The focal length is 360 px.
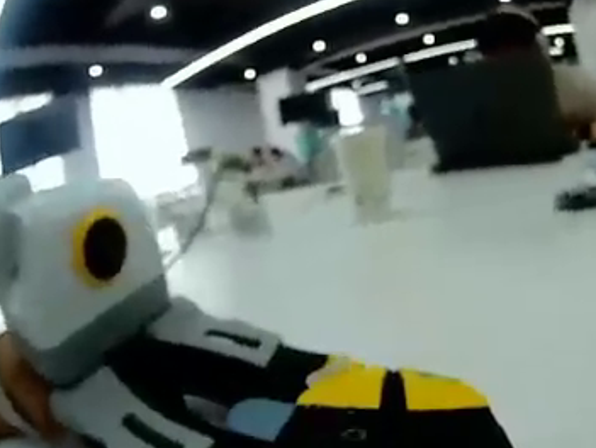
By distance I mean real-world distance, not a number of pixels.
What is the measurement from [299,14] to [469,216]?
4755 millimetres

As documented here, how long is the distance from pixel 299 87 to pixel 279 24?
1.596m

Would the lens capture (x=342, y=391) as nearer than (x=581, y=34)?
Yes

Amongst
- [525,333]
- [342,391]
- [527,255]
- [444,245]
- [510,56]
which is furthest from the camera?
[510,56]

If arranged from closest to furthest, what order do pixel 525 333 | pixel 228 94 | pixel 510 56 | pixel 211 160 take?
pixel 525 333 → pixel 510 56 → pixel 211 160 → pixel 228 94

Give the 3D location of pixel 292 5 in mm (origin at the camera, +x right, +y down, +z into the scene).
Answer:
(-216, -2873, 4205)

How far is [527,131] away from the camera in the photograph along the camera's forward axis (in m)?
0.587

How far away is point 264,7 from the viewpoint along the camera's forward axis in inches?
163.34

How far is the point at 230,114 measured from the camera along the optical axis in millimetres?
6299

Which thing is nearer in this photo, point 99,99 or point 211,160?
point 211,160

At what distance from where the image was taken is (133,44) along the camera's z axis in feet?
13.707

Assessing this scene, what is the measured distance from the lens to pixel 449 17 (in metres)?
4.625

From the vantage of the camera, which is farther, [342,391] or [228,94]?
[228,94]

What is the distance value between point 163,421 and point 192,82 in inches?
252.99

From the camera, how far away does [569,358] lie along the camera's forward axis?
124 millimetres

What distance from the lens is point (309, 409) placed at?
0.082 m

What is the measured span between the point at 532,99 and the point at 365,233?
1.440 ft

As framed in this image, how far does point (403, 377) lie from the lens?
9.7 centimetres

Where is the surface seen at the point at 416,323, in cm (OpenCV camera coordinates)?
(7.2, 6.3, 21.0)

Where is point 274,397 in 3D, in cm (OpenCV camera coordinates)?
(-1.4, 7.5, 14.4)

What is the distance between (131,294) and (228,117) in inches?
257.63

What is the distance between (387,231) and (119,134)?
5.297m

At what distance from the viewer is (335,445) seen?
2.64 inches
